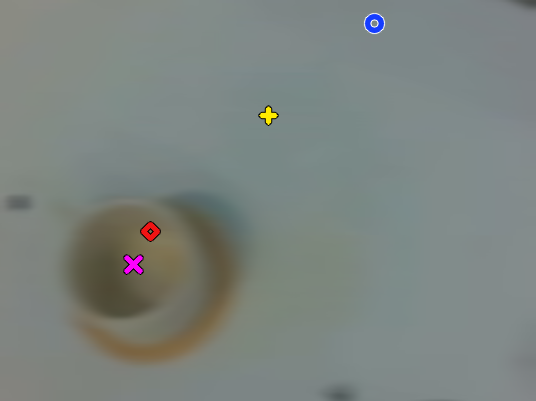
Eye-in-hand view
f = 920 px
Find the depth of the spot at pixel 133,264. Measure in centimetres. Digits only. 39.6
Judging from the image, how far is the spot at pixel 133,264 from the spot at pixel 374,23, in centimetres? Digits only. 15.5
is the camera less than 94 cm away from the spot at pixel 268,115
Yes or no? yes
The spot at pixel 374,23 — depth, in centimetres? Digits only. 42.4
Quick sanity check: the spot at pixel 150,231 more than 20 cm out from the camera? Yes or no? yes
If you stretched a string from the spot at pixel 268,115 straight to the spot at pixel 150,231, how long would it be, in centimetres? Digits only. 7.7
